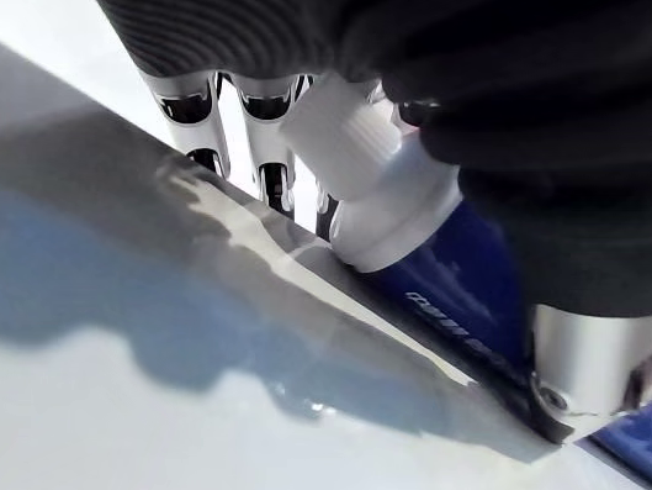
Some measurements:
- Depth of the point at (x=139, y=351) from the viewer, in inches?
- Approximately 3.3 inches
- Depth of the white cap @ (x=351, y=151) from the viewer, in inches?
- Approximately 4.3 inches
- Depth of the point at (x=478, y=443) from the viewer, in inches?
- Approximately 3.1 inches
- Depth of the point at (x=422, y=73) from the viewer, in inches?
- Approximately 2.0 inches
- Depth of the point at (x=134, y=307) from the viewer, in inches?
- Approximately 3.6 inches
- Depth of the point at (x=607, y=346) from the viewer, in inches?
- Approximately 3.0 inches
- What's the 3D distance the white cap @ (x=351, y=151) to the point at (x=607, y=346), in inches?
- Approximately 3.1 inches
